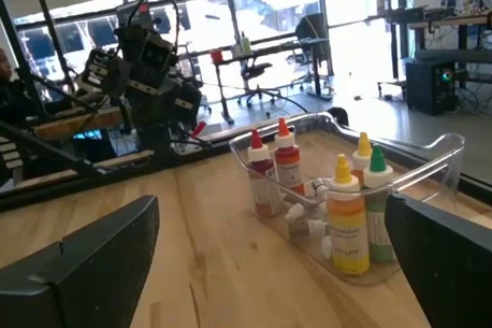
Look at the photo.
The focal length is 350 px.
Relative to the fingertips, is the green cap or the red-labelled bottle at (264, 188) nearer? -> the green cap
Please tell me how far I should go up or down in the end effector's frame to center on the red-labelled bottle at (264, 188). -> down: 15.4 cm
